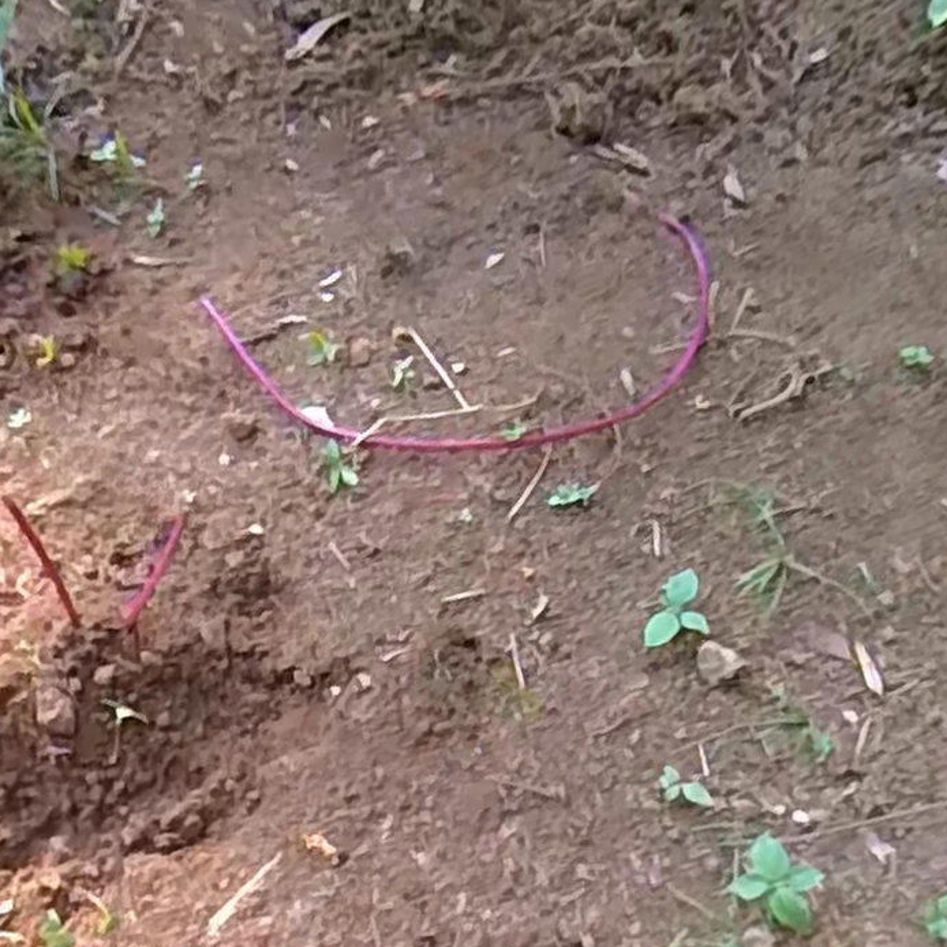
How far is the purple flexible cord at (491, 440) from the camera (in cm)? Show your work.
Opposite edges: (236, 358), (711, 275)
Physical span ≈ 26.5 cm
Apparent span = √((711 - 236)² + (358 - 275)²) = 482 px
Focal length ≈ 1020 px
Distance from the camera = focal length × physical span / apparent span = 1020 × 26.5 / 482 = 56.1 cm
